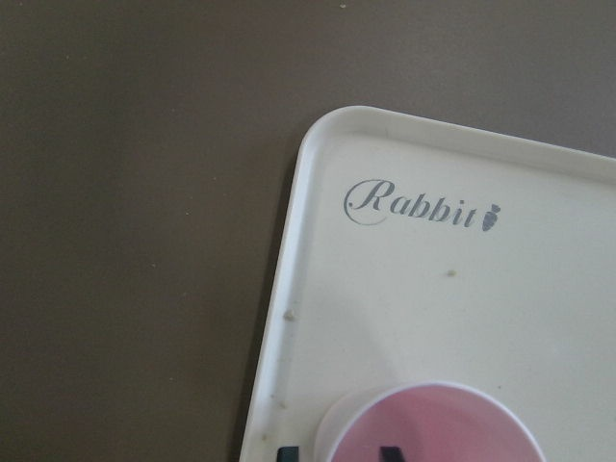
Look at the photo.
**camera to the spot at (109,15) distance pls**
25.4cm

**Which is farther from the spot the photo was taken from, the spot at (345,91) or the spot at (20,348)?**
the spot at (345,91)

**Estimate how far from the lens the spot at (116,216) is.**
22.9cm

**What's the distance to the spot at (524,291) from the camera position?**
24.2cm

**Looking at this photo, what's the depth of the spot at (544,446)?**
22.4cm

**The spot at (524,291) and the spot at (383,288): distance?**
7.8cm

**So how far away from us is the spot at (383,288) in this picture?**
23.4cm

**The spot at (544,446) and the spot at (116,216): distance?**
24.6cm

